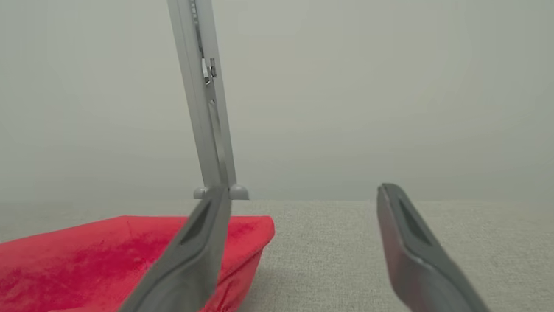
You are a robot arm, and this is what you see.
dist the point at x=243, y=190 to the point at x=319, y=302 (millimetres)?
Answer: 496 mm
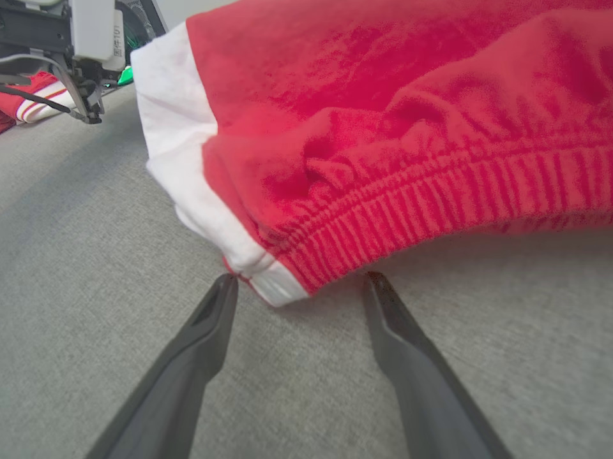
dist the point at x=82, y=384 to the point at x=188, y=98 (millimetres)?
Answer: 139 mm
